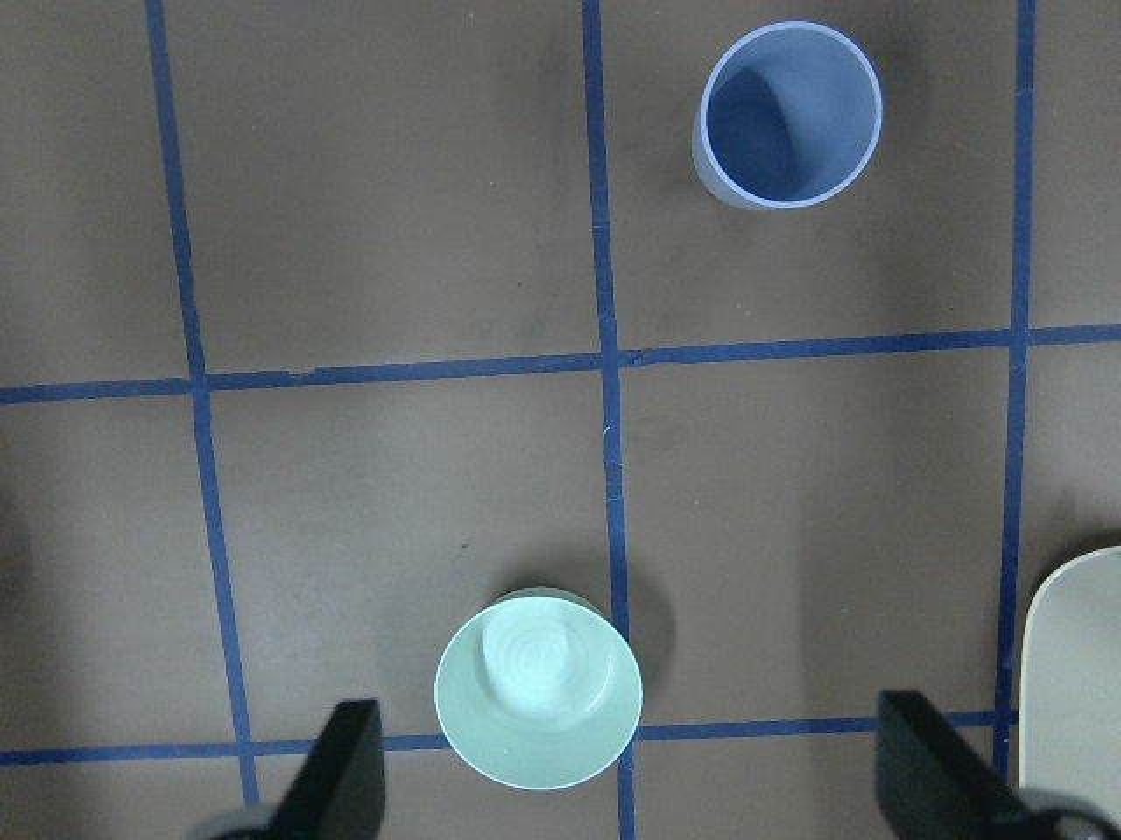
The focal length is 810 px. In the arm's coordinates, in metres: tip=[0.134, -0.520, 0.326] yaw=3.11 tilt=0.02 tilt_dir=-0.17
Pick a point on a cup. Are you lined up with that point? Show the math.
Cup: at (538, 681)
Where the gripper would land: (598, 462)
Gap right in the image: about -0.040 m
Gap up in the image: about -0.138 m
Image right, in the arm's axes = (cos(yaw), sin(yaw)) = (cos(3.11), sin(3.11)) = (-1.000, 0.032)
Image up, in the arm's axes = (-sin(yaw), cos(yaw)) = (-0.032, -1.000)
Move = gap right * image right + gap up * image up = -0.040 * (-1.000, 0.032) + (-0.138) * (-0.032, -1.000) = (0.044, 0.137) m
Target = tip + move = (0.134, -0.520) + (0.044, 0.137) = (0.178, -0.383) m
Length of the move = sqrt(0.044^2 + 0.137^2) = 0.144 m
Lined up (within 0.02 m)? 0.144 >= 0.02, so no
